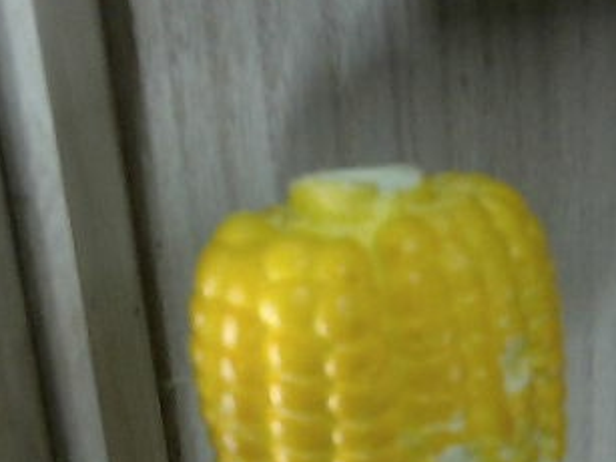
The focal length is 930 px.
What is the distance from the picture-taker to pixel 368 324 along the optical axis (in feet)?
0.357

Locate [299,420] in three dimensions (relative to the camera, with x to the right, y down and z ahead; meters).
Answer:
(-0.001, 0.023, 0.112)

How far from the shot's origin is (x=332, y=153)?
18.6cm

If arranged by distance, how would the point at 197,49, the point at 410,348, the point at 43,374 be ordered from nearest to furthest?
1. the point at 410,348
2. the point at 43,374
3. the point at 197,49

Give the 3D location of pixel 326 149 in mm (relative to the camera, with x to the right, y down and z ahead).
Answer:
(4, -16, 186)

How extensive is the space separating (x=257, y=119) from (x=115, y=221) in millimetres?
34

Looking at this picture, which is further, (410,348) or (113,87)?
(113,87)

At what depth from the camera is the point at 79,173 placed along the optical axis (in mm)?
164

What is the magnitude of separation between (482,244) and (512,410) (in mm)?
22

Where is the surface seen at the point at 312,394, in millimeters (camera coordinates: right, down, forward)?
(0, 20, 110)

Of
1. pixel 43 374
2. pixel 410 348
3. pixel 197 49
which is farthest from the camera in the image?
pixel 197 49

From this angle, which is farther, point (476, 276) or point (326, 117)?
point (326, 117)

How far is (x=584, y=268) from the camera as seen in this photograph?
0.616ft

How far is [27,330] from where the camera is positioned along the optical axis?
158 mm

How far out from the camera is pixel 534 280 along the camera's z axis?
0.121 m

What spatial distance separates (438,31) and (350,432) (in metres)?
0.094

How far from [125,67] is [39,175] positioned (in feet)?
0.123

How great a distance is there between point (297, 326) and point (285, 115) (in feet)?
0.273

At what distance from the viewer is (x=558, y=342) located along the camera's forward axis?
125 mm

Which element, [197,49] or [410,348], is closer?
[410,348]

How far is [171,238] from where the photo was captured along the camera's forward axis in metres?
0.191

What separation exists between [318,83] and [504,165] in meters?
0.040

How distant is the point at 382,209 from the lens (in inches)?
4.56
